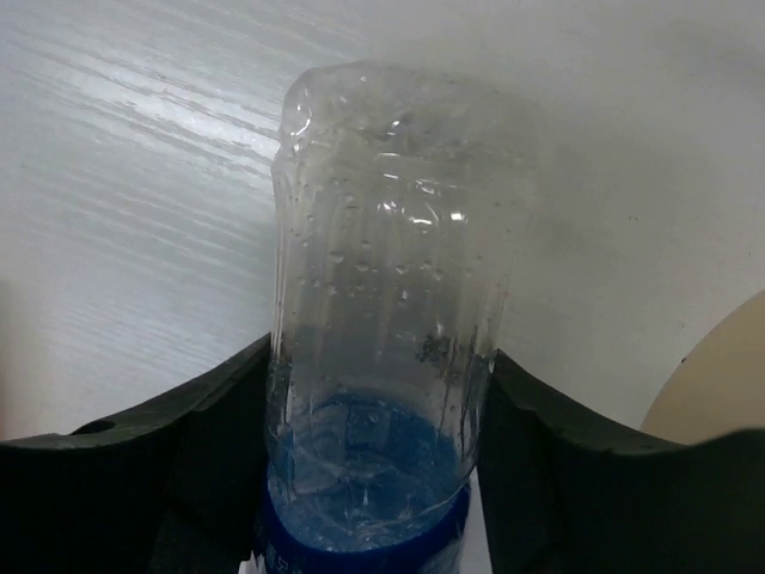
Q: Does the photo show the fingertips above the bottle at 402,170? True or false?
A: false
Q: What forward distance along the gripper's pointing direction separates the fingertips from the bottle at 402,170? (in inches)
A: roughly 1.2 inches
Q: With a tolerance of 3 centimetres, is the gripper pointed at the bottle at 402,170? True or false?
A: false
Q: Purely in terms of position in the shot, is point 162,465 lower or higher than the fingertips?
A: lower
